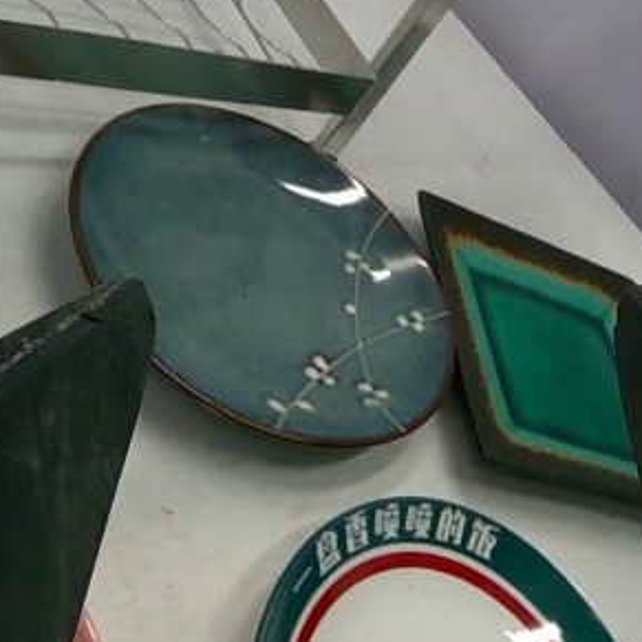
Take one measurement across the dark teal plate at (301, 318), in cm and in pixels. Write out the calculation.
Actual size ≈ 20.5 cm
Edges: (110, 124), (413, 426)
Apparent size = √((413 − 110)² + (426 − 124)²) = 428 px
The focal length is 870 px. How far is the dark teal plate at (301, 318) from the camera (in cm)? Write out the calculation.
Depth = focal length × actual size / apparent size = 870 × 20.5 / 428 = 41.7 cm
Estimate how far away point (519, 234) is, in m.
0.609
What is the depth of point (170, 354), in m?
0.356
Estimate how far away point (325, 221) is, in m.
0.497
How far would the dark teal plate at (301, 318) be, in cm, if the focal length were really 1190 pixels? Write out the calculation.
Depth = focal length × actual size / apparent size = 1190 × 20.5 / 428 = 57.0 cm
